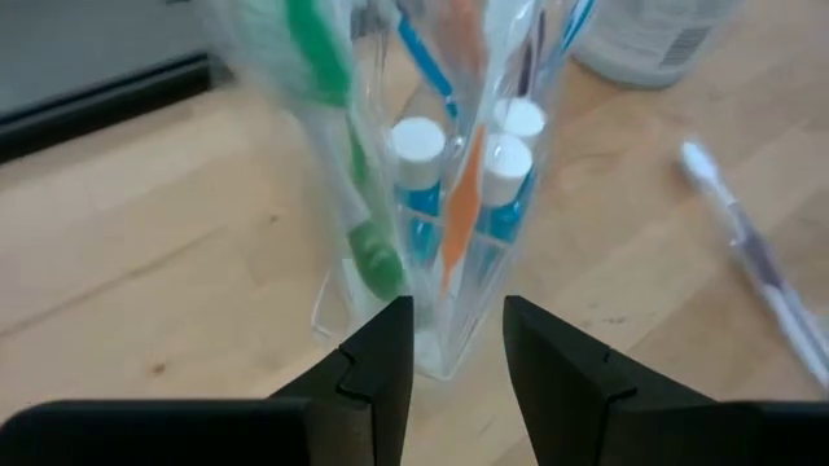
Relative to the gripper, the toothbrush at (x=798, y=325) is on the right.
Distance from the claw tips to the white lid at (x=419, y=137) is estimated at 78 mm.
In the wrist camera image, the vertical offset of the toothbrush at (x=798, y=325) from the gripper's pointing line is 70 mm down.
